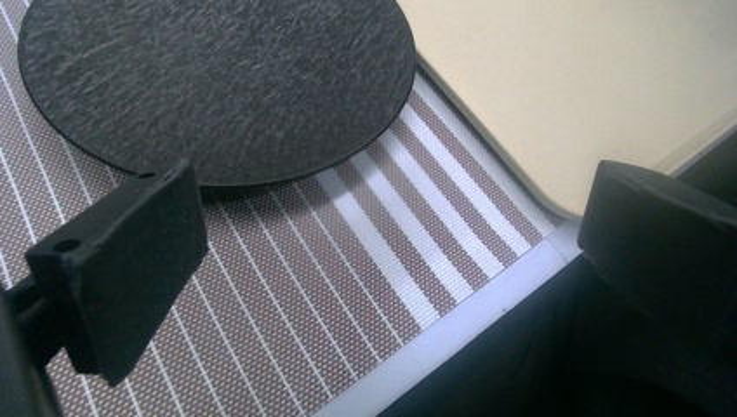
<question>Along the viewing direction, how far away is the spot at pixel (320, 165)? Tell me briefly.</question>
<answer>About 18.3 cm.</answer>
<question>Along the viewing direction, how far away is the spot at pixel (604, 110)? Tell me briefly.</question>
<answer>About 26.3 cm.</answer>
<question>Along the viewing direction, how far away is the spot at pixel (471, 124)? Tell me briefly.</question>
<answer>About 23.4 cm.</answer>
